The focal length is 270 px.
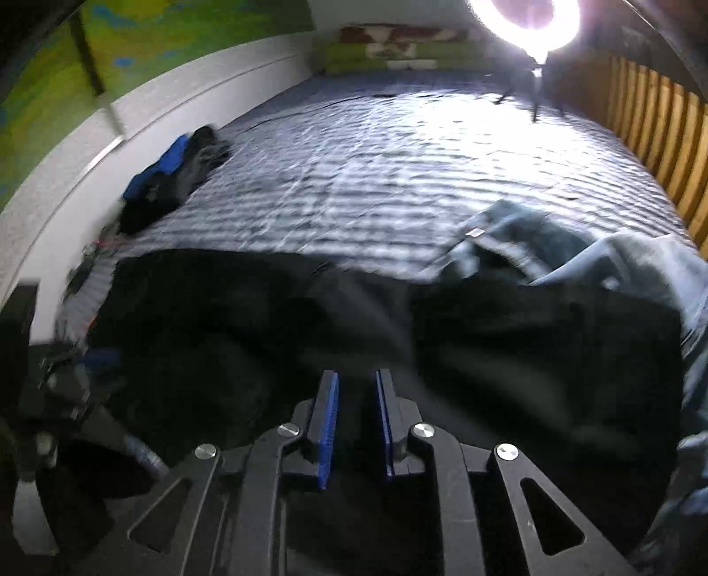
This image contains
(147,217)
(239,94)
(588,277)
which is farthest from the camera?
(239,94)

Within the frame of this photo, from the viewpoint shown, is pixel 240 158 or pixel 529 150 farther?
pixel 240 158

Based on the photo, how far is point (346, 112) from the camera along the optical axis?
53.4cm

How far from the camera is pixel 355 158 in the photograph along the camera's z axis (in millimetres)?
367

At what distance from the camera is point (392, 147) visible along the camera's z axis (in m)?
0.37

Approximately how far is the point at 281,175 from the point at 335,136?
0.15 m

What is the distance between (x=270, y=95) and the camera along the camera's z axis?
105.1 cm

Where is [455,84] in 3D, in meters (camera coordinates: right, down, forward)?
(0.319, -0.715, 0.608)

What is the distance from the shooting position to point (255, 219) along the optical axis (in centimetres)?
33.3

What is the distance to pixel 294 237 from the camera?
289 mm

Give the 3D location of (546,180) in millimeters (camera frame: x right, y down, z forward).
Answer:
(252, -168, 264)

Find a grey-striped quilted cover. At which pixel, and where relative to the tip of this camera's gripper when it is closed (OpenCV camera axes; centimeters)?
(376, 177), offset (2.7, -20.6, 19.5)

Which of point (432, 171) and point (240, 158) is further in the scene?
point (240, 158)

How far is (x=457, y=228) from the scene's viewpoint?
0.801 feet

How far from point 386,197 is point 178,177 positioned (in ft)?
1.45

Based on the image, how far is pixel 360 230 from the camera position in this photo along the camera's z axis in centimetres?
27.0

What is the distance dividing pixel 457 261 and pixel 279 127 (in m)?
0.65

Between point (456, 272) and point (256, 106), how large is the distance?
135.8cm

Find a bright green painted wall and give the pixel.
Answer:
(155, 40)

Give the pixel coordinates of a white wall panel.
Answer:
(89, 150)
